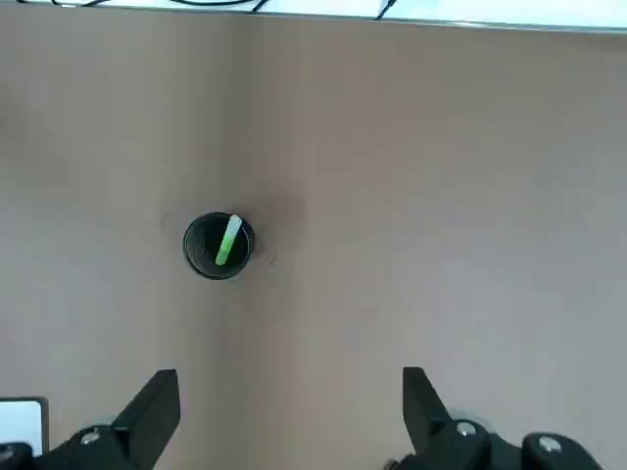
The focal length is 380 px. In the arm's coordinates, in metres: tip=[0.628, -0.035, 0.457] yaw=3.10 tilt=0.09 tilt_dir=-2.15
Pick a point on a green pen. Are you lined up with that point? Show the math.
Green pen: pixel (233, 225)
Where the gripper would land: (297, 260)
Gap right in the image ≈ -0.082 m
Gap up in the image ≈ 0.057 m
Image right, in the arm's axes = (cos(yaw), sin(yaw)) = (cos(3.10), sin(3.10)) = (-0.999, 0.042)
Image up, in the arm's axes = (-sin(yaw), cos(yaw)) = (-0.042, -0.999)
Move = gap right · image right + gap up · image up = -0.082 · (-0.999, 0.042) + 0.057 · (-0.042, -0.999) = (0.080, -0.060) m
New position = tip + move = (0.628, -0.035) + (0.080, -0.060) = (0.708, -0.095) m
Distance to move = √(0.080² + (-0.060)²) = 0.100 m
Lined up (within 0.02 m)? 0.100 ≥ 0.02, so no
